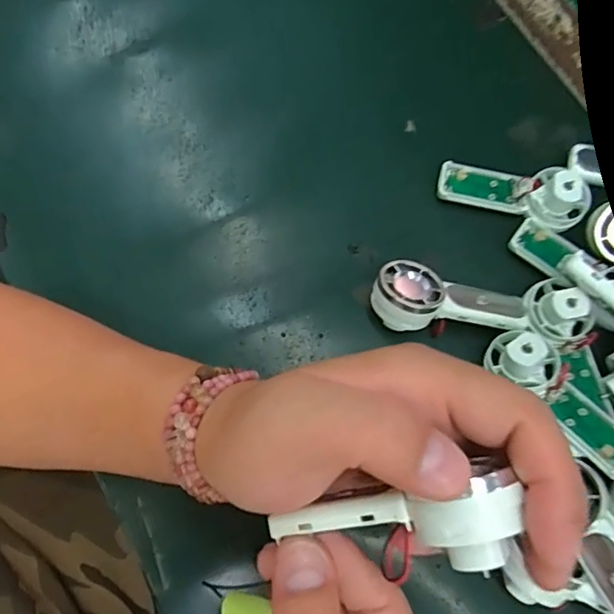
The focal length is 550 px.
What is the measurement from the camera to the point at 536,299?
333 millimetres

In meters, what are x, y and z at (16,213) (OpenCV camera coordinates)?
(-0.188, -0.060, 0.356)

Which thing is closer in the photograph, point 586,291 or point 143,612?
point 586,291

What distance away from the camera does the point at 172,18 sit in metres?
0.392

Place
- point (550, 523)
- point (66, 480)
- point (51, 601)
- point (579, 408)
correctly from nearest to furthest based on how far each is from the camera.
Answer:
point (550, 523) < point (579, 408) < point (51, 601) < point (66, 480)

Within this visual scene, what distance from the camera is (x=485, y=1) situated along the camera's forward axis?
0.415 meters

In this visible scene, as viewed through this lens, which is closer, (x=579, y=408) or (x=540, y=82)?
(x=579, y=408)

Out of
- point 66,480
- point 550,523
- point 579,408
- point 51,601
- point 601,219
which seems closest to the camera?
point 550,523

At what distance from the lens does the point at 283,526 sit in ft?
0.675

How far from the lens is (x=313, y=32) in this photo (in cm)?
39.0

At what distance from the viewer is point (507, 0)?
0.413 meters

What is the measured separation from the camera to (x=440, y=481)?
158 millimetres

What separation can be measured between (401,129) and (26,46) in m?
0.276

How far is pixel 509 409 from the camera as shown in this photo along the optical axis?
0.173 metres

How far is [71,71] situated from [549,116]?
13.28 inches

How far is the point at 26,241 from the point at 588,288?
342mm

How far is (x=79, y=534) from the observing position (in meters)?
0.424

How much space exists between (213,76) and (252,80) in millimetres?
27

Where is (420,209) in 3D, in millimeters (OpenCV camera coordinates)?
(75, -64, 362)

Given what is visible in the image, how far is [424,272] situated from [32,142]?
0.909ft

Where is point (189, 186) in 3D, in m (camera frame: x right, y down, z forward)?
(-0.078, -0.080, 0.364)

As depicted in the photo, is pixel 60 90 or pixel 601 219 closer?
pixel 601 219

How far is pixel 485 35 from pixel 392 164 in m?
0.132
